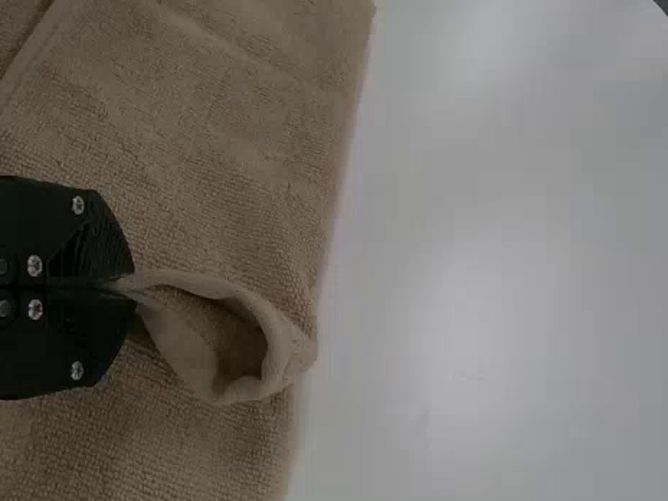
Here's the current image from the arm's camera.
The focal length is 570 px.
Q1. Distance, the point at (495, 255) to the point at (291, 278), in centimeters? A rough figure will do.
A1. ~15 cm

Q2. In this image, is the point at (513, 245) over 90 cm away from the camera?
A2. no

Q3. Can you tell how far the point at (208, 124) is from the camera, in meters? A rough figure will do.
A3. About 0.29 m from the camera.

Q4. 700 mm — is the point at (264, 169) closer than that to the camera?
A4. yes

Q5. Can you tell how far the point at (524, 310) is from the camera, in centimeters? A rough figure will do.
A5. The point at (524, 310) sits about 36 cm away.

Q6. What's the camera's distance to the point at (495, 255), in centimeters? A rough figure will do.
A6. Maybe 37 cm.

